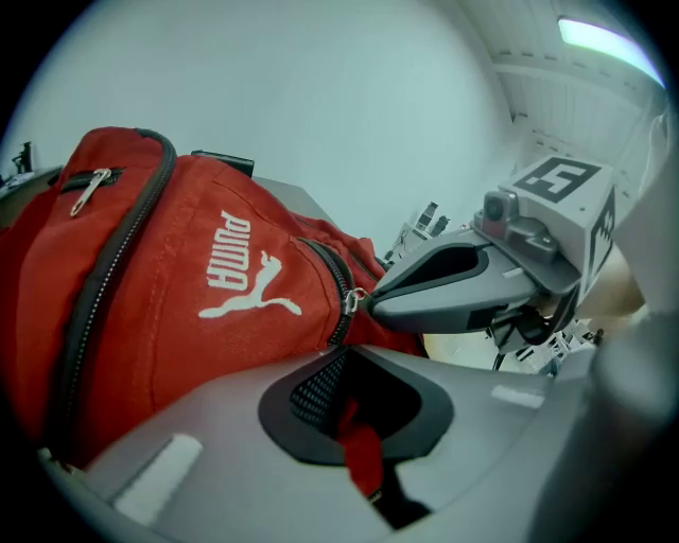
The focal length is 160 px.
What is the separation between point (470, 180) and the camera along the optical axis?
1.385m

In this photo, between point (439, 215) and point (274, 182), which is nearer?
point (274, 182)

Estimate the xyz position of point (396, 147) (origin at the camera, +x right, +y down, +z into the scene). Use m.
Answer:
(0.349, -0.792, 0.861)

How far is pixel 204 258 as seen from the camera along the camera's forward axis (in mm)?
70

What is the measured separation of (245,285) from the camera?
0.094 metres

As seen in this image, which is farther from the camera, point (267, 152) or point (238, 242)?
point (267, 152)

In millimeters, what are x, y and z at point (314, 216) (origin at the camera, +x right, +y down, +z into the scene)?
(-86, -164, 476)

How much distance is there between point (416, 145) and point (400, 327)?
130.2 centimetres

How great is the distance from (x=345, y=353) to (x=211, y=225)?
0.386ft

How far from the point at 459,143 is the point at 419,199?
674 mm

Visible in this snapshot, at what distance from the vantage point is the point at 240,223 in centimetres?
10.1

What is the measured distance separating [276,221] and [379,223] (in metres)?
1.191

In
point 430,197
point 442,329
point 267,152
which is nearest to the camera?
point 442,329

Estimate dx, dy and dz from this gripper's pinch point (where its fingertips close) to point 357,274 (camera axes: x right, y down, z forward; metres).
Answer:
(0.015, -0.047, 0.136)

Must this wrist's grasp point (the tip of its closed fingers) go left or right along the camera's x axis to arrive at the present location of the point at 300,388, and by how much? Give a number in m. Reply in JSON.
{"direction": "left", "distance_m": 0.026}

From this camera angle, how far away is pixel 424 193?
4.054 feet

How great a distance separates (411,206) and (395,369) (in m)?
1.456

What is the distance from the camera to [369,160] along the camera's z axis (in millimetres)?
861

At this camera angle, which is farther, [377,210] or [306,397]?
[377,210]

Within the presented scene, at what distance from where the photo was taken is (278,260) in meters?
0.104

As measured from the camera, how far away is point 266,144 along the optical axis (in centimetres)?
59.4

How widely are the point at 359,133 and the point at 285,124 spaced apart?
39.7 centimetres

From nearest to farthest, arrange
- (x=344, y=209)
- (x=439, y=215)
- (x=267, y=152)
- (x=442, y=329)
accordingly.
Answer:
(x=442, y=329)
(x=267, y=152)
(x=344, y=209)
(x=439, y=215)

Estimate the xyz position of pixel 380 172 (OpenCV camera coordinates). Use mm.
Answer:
(250, -642, 942)

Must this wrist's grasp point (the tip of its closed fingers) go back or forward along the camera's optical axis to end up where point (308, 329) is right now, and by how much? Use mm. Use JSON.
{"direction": "back", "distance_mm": 24}

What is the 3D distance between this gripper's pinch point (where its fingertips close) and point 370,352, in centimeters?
2.0

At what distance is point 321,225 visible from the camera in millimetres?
303
